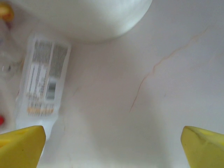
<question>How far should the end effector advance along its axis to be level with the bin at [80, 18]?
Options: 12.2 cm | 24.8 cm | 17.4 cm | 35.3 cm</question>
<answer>12.2 cm</answer>
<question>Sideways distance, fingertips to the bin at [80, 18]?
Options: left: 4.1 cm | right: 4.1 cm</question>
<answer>left: 4.1 cm</answer>
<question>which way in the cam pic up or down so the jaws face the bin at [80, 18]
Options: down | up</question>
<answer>up</answer>
